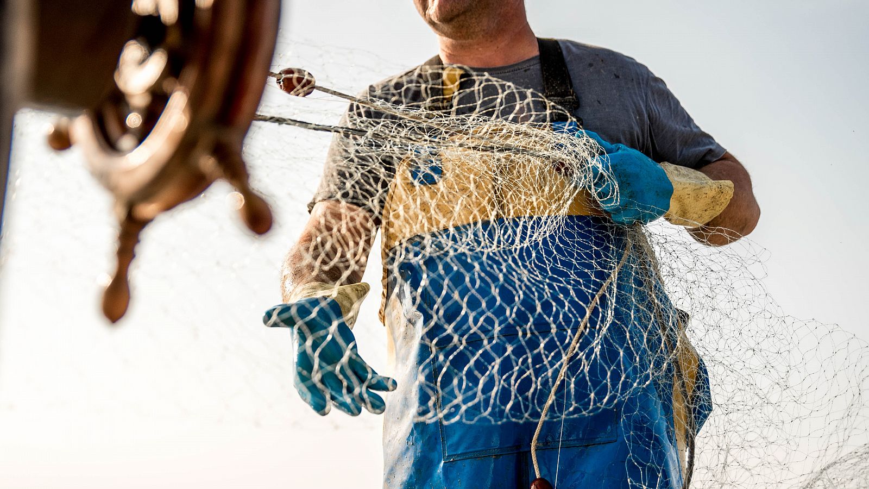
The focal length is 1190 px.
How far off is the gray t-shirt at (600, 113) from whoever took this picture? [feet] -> 6.2
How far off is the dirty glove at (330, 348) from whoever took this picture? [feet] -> 5.4
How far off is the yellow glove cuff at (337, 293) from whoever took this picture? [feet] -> 5.6
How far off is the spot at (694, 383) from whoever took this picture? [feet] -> 5.9
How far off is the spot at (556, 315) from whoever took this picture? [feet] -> 5.5
